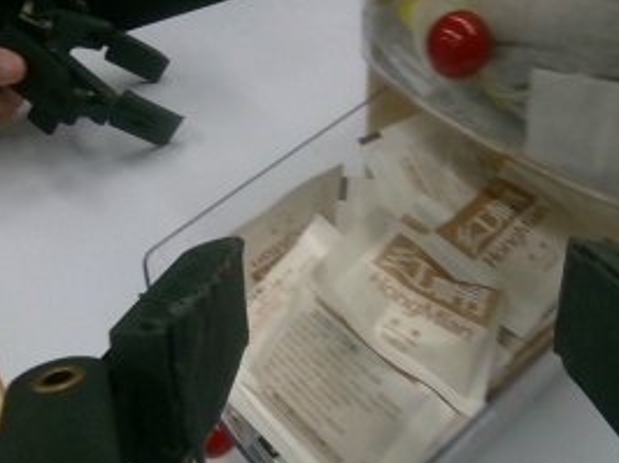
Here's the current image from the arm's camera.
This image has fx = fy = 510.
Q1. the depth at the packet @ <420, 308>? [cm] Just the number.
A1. 16.4

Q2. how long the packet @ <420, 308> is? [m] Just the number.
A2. 0.064

